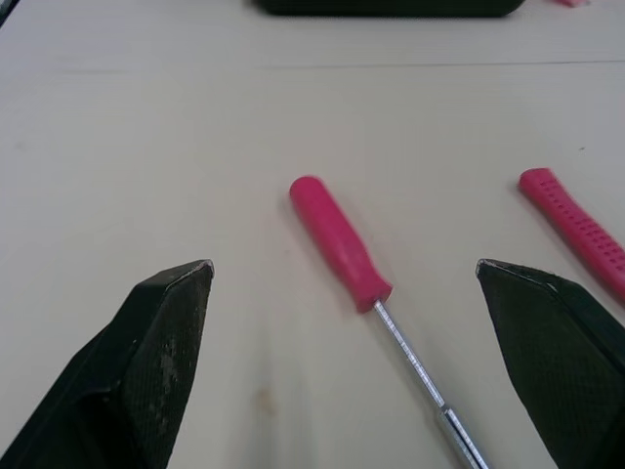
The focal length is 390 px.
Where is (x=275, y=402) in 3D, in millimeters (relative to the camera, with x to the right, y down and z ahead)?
(-17, 71, 165)

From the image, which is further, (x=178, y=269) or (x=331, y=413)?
(x=331, y=413)

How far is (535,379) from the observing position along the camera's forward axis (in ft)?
0.251

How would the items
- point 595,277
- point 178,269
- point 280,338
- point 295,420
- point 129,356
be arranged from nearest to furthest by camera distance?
point 129,356 < point 178,269 < point 295,420 < point 280,338 < point 595,277

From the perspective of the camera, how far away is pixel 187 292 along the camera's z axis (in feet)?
0.271

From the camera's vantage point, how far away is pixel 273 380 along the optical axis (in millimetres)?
170

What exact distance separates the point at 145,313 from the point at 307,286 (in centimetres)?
13.7

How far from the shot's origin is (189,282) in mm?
83

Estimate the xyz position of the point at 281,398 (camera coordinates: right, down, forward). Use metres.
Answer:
(-0.014, 0.069, 0.166)

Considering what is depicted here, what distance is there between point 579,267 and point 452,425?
0.127 metres

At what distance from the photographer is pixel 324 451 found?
154 mm

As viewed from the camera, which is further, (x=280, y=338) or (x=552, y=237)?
(x=552, y=237)

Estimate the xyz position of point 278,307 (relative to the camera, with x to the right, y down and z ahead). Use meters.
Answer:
(-0.018, 0.035, 0.192)

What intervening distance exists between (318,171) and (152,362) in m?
0.199

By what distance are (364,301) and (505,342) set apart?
10.0cm

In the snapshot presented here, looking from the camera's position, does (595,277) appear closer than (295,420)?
No

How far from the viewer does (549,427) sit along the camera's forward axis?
0.072m

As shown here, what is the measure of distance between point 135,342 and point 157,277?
0.071 ft

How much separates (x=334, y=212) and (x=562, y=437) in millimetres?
152

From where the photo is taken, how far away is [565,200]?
230mm

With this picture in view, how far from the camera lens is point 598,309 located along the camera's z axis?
6.8cm

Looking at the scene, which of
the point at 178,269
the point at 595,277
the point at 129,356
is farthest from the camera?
the point at 595,277

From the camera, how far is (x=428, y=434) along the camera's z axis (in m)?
0.157
